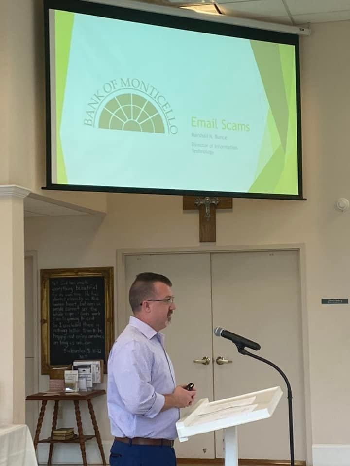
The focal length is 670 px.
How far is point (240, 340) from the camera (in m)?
3.05
